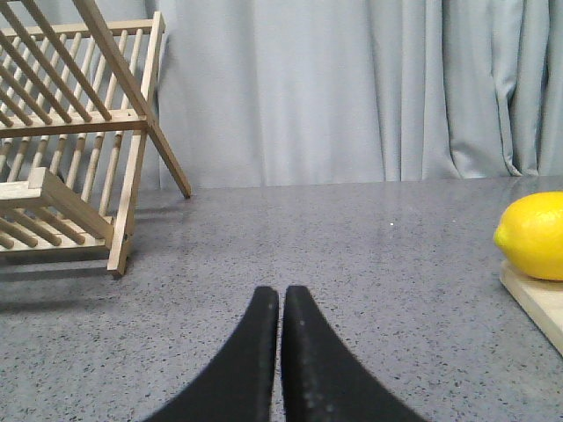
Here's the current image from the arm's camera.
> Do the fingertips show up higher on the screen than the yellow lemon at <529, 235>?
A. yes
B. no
B. no
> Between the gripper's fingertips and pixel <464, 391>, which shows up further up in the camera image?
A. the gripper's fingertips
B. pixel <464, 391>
A. the gripper's fingertips
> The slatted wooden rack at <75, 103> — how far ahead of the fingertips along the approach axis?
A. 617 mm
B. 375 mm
B. 375 mm
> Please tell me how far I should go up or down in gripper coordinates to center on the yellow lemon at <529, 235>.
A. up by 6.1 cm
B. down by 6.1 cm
B. down by 6.1 cm
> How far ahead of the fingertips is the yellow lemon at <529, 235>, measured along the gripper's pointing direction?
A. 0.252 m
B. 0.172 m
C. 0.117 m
B. 0.172 m
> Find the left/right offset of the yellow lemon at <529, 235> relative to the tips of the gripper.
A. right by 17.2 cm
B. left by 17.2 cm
A. right by 17.2 cm
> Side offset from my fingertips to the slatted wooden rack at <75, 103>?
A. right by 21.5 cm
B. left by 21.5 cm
B. left by 21.5 cm
